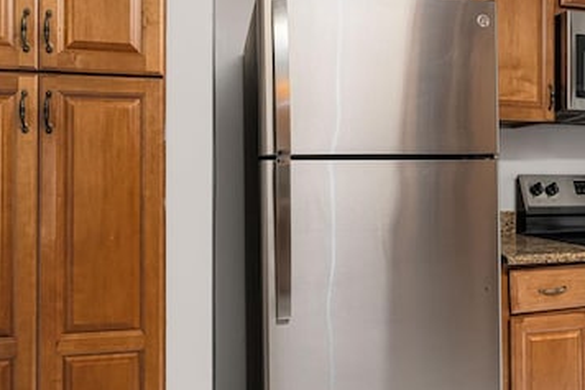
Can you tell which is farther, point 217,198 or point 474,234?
point 217,198

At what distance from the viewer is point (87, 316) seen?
169 centimetres

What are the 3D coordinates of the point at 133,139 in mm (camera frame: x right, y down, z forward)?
(-428, -155, 1687)

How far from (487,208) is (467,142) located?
0.22m

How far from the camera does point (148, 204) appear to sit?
170cm

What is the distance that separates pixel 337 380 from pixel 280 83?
91 centimetres

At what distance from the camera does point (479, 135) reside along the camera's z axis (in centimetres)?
185

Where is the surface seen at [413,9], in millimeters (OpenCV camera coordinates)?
(380, -583, 1810)

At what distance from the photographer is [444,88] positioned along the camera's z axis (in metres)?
1.83

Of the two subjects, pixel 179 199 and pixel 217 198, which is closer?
pixel 179 199

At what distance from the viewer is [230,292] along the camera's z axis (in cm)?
267

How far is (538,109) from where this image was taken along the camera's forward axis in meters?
2.46

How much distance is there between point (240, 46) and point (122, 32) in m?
1.02

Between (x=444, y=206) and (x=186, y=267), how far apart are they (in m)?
0.81

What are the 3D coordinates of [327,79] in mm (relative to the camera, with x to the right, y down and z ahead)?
(110, -347, 1777)

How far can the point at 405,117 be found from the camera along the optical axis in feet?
5.94

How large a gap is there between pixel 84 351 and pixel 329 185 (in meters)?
0.81

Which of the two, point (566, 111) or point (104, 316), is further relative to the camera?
point (566, 111)

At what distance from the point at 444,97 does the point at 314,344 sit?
86 cm

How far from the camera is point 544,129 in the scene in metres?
2.84

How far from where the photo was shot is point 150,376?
1715 mm
